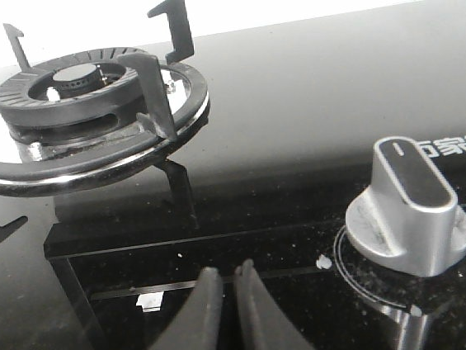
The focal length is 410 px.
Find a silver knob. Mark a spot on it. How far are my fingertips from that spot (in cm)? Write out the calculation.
Where the fingertips would meet: at (226, 297), depth ≈ 11.6 cm
Silver knob: at (407, 224), depth ≈ 13.5 cm
Ahead = object depth - fingertip depth = 13.5 - 11.6 = 1.9 cm
Right of the fingertips ≈ 6.0 cm
Down from the fingertips ≈ -1.9 cm
Total distance = √(ahead² + right² + down²) = √(1.9² + 6.0² + (-1.9)²) = 6.6 cm
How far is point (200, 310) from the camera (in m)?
0.09
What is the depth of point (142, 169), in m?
0.25
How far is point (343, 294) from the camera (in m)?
0.15
